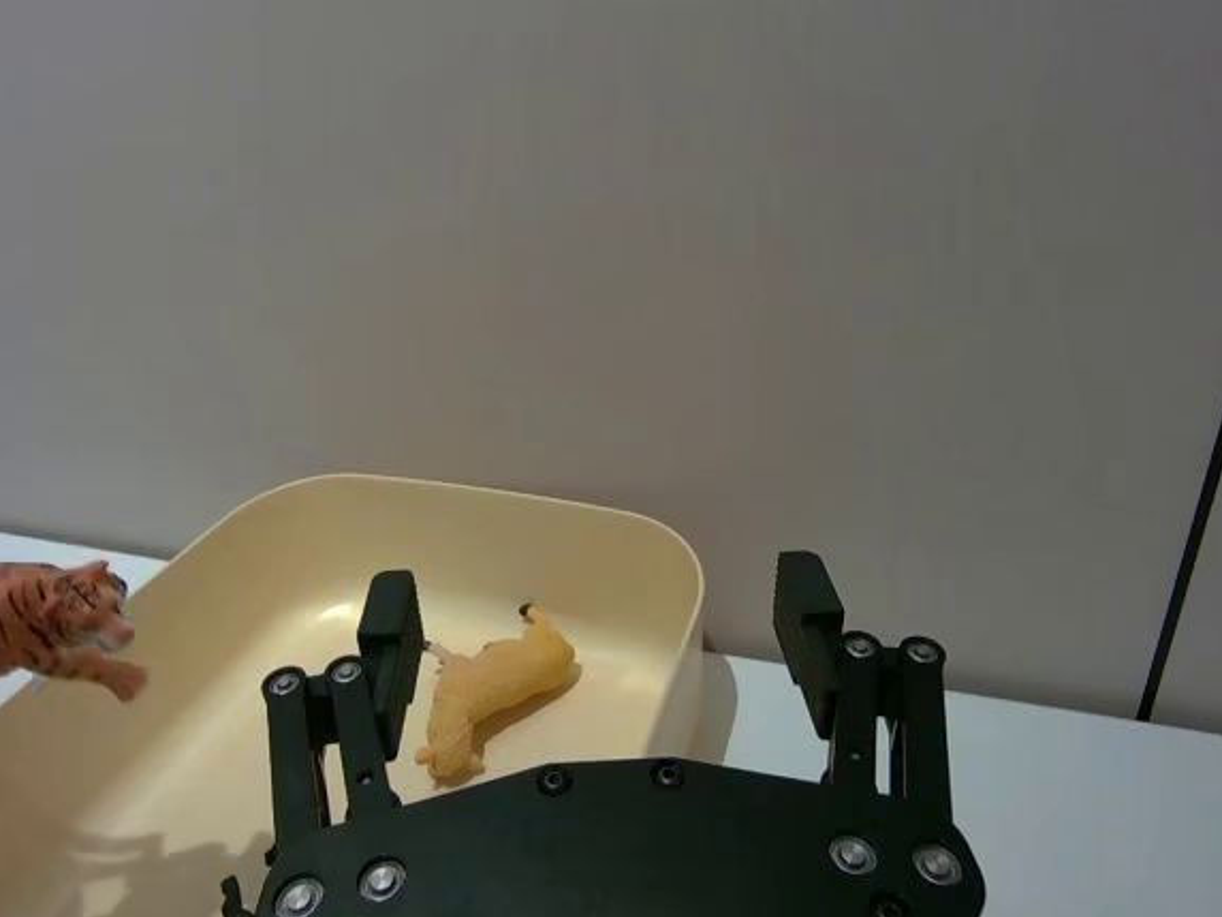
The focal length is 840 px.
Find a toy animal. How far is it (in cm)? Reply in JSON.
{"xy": [515, 670], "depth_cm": 38.6}
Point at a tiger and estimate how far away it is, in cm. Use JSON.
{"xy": [50, 620], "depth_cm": 24.6}
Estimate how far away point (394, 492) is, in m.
0.420
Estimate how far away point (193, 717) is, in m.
0.396
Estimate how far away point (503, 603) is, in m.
0.425
